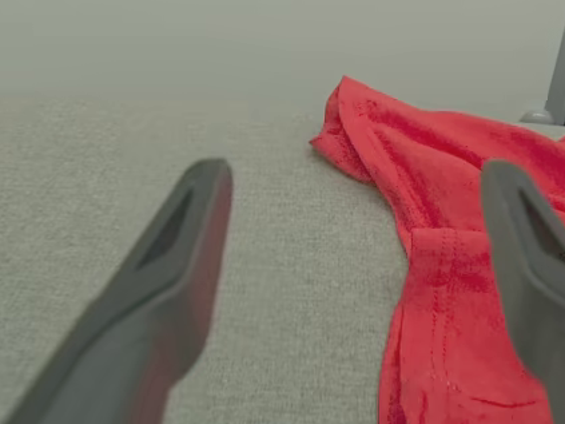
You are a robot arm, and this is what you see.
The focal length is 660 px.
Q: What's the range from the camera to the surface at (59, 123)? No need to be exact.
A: The surface at (59, 123) sits about 42 centimeters away.
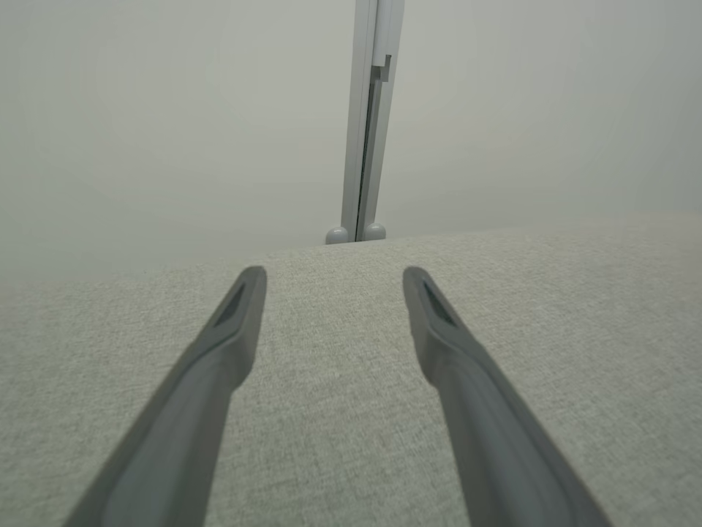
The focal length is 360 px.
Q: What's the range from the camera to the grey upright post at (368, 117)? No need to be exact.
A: The grey upright post at (368, 117) sits about 54 centimeters away.
